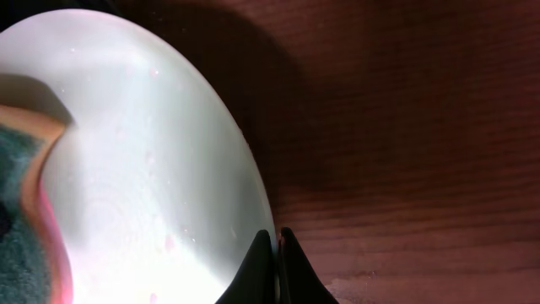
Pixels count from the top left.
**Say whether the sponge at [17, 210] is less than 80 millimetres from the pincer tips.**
no

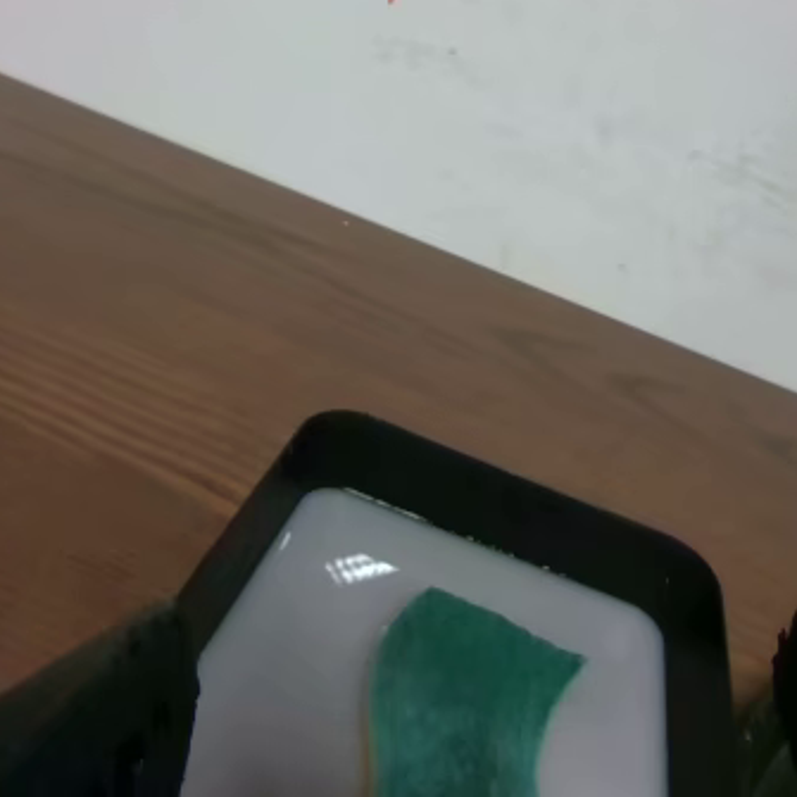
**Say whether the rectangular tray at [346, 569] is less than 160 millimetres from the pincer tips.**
no

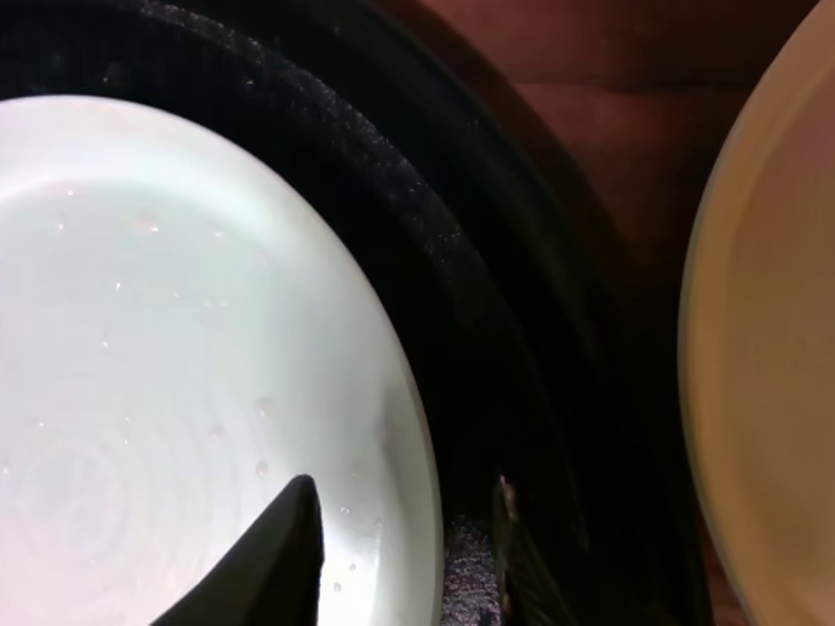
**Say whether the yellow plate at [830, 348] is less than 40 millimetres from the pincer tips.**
no

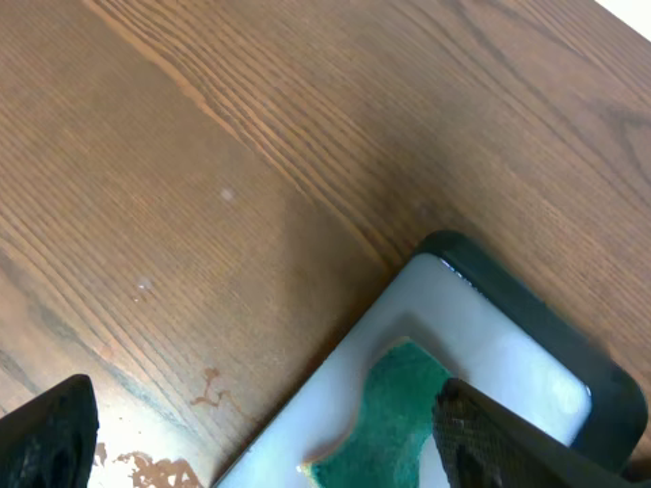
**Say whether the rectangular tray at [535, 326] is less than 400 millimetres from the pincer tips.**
yes

